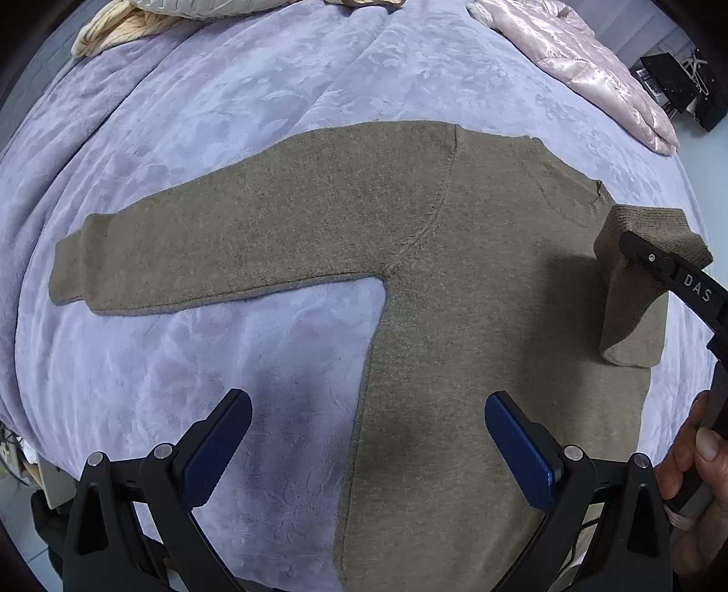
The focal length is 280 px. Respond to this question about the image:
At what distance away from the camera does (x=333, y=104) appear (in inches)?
9.03

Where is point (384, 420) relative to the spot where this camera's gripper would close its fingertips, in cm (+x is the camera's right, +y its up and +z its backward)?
(1.4, -5.0, -7.5)

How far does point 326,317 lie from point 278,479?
13.9 centimetres

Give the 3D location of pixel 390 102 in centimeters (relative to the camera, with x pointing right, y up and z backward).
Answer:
(2.6, 22.5, -24.2)

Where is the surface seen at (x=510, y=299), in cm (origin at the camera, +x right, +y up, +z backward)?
(13.1, 1.0, -23.2)

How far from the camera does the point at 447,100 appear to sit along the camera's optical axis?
0.26 meters

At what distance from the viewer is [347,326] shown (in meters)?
0.21

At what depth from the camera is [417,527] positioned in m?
0.19

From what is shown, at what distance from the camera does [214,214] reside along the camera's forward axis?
0.21 m

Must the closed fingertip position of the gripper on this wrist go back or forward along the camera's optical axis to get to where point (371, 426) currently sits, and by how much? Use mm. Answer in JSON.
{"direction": "forward", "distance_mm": 73}

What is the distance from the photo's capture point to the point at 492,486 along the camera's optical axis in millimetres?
203

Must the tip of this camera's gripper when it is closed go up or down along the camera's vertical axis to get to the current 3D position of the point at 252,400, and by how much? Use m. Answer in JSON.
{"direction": "down", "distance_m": 0.035}

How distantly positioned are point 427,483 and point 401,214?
227 millimetres

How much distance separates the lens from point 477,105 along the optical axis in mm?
259

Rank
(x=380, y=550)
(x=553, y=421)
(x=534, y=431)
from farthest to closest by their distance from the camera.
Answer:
(x=553, y=421) > (x=380, y=550) > (x=534, y=431)

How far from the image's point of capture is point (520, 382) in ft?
0.73

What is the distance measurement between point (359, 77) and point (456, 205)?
19.4 centimetres

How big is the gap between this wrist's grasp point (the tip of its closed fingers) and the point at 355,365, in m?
0.08

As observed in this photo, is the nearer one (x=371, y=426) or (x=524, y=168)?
(x=371, y=426)

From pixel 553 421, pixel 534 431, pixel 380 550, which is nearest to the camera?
pixel 534 431

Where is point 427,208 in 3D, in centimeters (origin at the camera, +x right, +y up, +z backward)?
(5.3, 8.8, -23.0)

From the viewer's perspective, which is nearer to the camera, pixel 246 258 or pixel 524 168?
pixel 246 258

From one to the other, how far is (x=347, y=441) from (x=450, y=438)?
84 mm

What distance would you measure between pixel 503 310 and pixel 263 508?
0.893ft

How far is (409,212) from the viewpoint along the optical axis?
0.23m

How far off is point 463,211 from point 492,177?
2.41 inches

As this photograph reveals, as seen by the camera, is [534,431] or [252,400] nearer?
[534,431]
